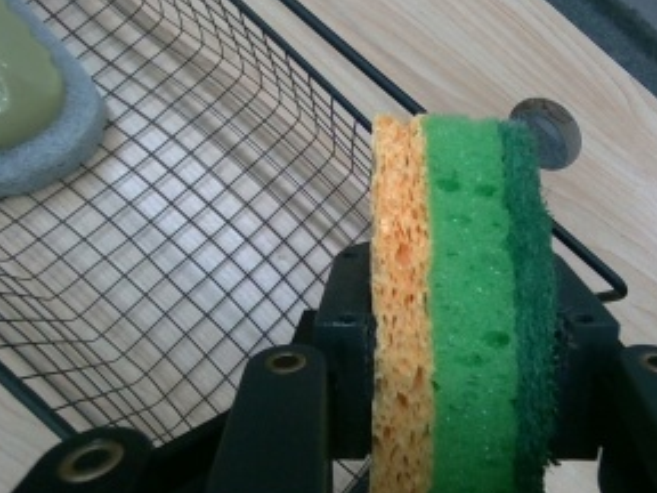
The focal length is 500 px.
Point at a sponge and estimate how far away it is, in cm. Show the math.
Location: (461, 268)
Endpoints: (376, 319), (552, 320)
Size in pixels = sqrt((552 - 376)**2 + (320 - 319)**2) = 176 px
Actual size ~ 2.6 cm
Distance = focal length * actual size / size in pixels = 500 * 2.6 / 176 = 7.4 cm
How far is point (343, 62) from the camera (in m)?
0.28
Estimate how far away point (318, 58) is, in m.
0.28
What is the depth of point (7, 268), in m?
0.22
